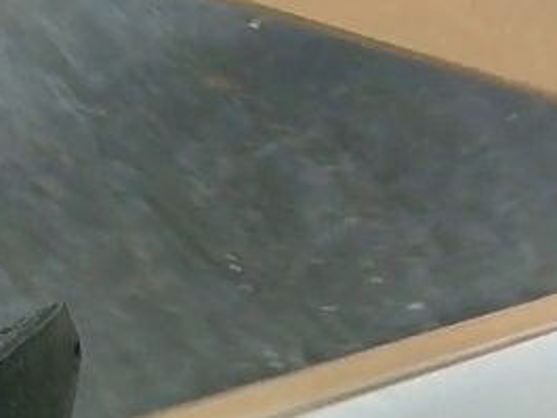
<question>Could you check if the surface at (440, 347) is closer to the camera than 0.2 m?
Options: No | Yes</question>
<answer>No</answer>
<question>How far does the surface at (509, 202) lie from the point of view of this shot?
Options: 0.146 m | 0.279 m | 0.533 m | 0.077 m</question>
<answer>0.533 m</answer>
